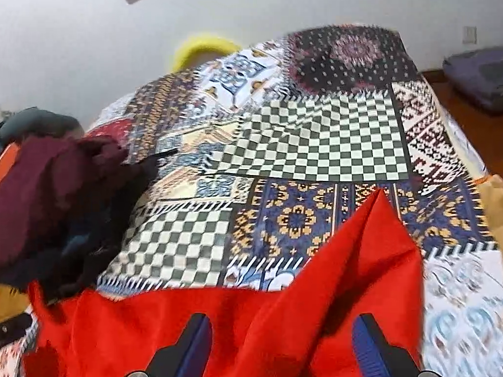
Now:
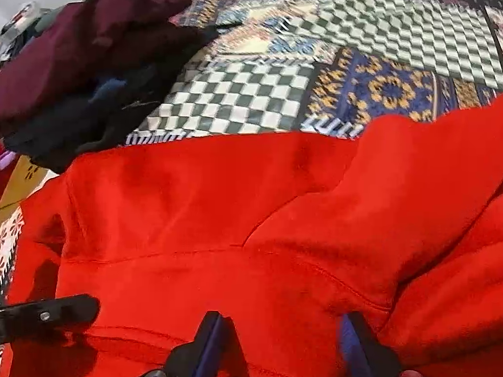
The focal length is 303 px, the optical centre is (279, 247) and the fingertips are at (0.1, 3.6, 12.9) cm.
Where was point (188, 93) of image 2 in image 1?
[138, 243]
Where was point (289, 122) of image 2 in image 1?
[218, 265]
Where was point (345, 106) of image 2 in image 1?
[259, 244]
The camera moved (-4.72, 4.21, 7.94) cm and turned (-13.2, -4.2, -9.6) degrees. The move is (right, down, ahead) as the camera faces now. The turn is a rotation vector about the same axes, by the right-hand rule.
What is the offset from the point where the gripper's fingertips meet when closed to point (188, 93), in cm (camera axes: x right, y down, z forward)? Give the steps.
Match in image 1: (138, 243)
Lens distortion: too large to triangulate
Depth by eye ≈ 27.3 cm
Right of the camera ≈ -9.4 cm
Down from the camera ≈ -15.8 cm
From the fingertips = (right, down, depth) − fingertips = (-9.4, -15.8, 27.3) − (0.1, 3.6, 12.9) = (-9.5, -19.4, 14.4) cm
Would the fingertips close on that exact spot? no
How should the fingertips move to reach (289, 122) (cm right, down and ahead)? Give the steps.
Match in image 1: (218, 265)
Lens distortion: too large to triangulate
Depth by eye ≈ 24.2 cm
Right of the camera ≈ 0.9 cm
Down from the camera ≈ -10.6 cm
From the fingertips = (right, down, depth) − fingertips = (0.9, -10.6, 24.2) − (0.1, 3.6, 12.9) = (0.8, -14.2, 11.3) cm
Would the fingertips close on that exact spot? no
